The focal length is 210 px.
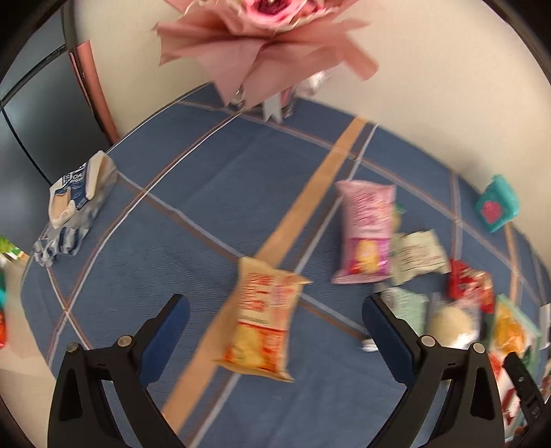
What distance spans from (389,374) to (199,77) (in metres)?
0.699

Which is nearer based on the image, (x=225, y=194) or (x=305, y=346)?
(x=305, y=346)

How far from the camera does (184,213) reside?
0.239 meters

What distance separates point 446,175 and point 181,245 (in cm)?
46.5

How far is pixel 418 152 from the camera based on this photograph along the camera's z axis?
0.323 metres

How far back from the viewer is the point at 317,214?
0.244 meters

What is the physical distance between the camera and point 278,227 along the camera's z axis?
0.233 meters

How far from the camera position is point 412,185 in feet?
0.902

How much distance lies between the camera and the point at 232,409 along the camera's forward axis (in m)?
0.143

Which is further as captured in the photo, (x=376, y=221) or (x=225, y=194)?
(x=225, y=194)

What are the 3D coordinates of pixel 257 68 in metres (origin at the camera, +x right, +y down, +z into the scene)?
(-0.024, -0.230, 0.220)

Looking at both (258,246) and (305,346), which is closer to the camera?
(305,346)

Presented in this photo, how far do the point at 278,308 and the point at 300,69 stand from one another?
260 mm

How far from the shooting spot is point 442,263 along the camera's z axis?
197 millimetres

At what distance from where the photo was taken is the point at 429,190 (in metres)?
0.273

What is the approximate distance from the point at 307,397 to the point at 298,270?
0.128m

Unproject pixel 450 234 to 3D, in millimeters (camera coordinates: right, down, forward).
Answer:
(261, -3, 234)

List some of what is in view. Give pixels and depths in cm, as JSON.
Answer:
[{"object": "blue cloth", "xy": [192, 193], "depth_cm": 25.4}, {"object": "pink bag", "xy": [367, 231], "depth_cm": 18.5}, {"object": "orange chip bag", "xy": [261, 322], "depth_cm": 15.5}]
